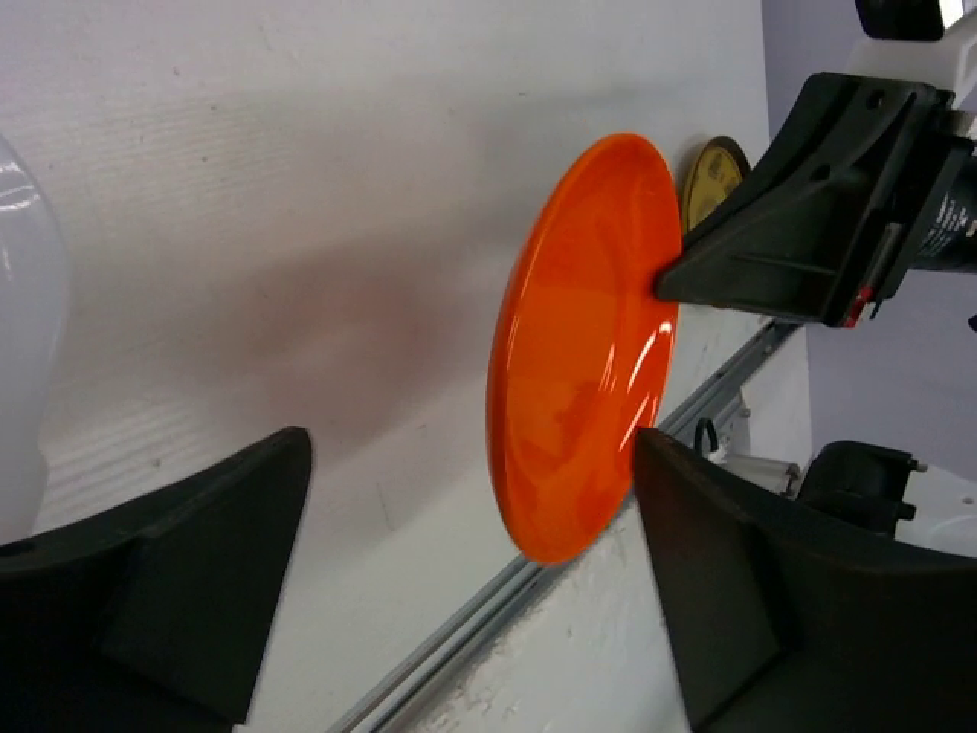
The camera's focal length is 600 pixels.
What about the orange plate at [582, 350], within 3.9 cm of the jaw tips? Write 1 for yes and 0 for no.
=> 0
